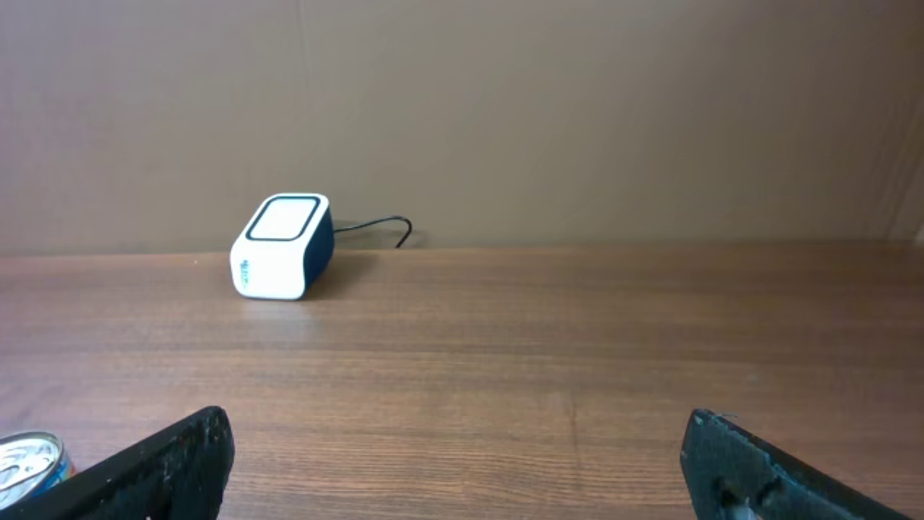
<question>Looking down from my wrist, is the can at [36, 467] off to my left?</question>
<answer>Yes.</answer>
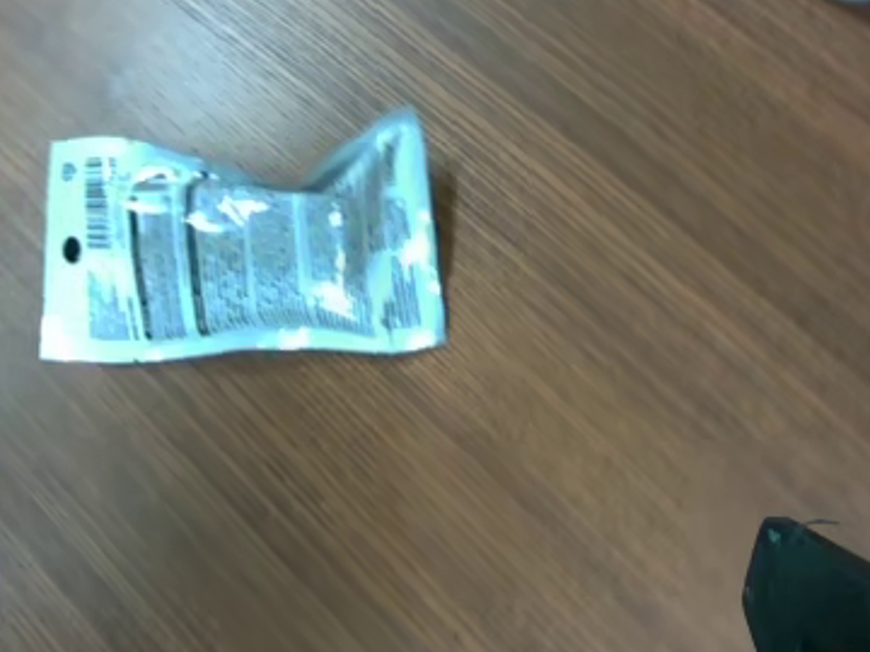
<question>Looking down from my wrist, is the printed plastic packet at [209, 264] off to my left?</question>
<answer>Yes.</answer>
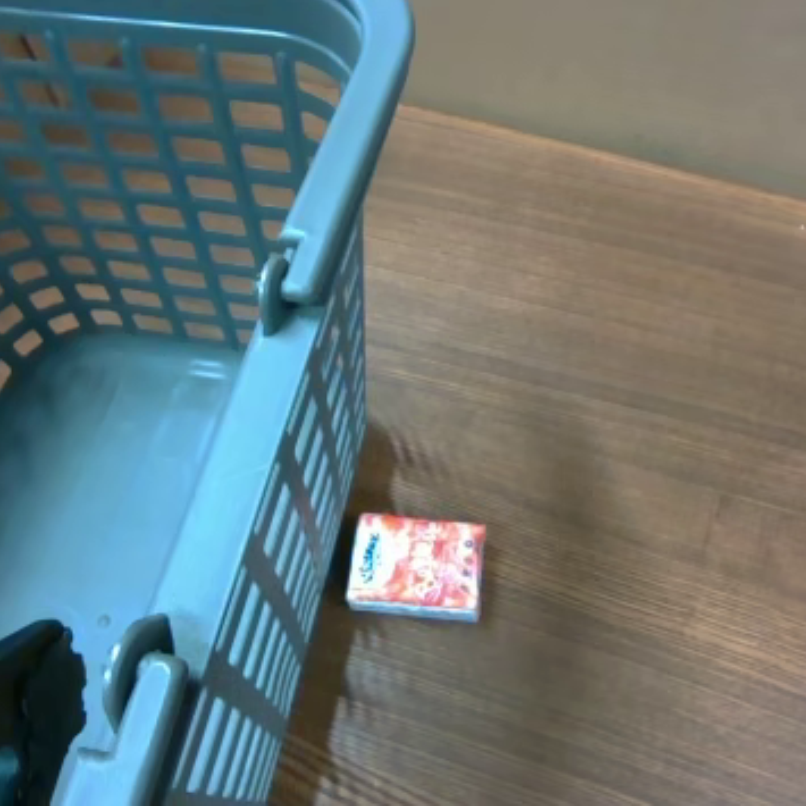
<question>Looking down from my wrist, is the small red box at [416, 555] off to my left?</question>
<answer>Yes.</answer>
